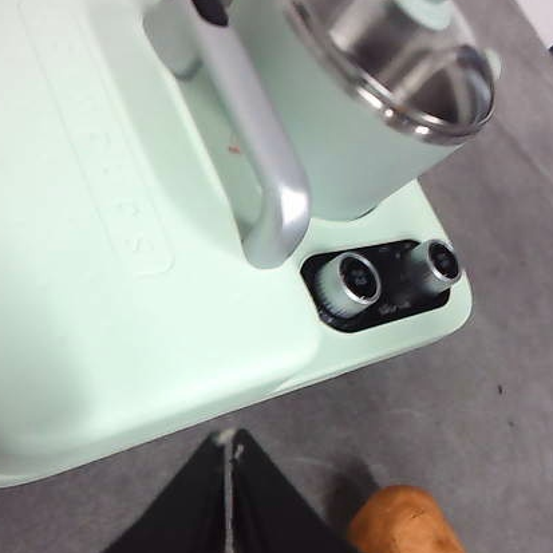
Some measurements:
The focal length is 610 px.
Tell me how far the end effector's fingertips are from the steel handle at (252, 142). Tell me briefly.

Close to 6.8in.

Does the robot need to move its hand up or down, as its camera sees things, to point at the pale cover at (31, 224)? Tell me briefly.

Shift up.

Looking down from my wrist, is the pale cover at (31, 224) off to my left?

Yes

Along the gripper's forward direction, how far do the fingertips have left to the pale cover at (31, 224)? Tell me briefly.

4.8in along the approach axis.

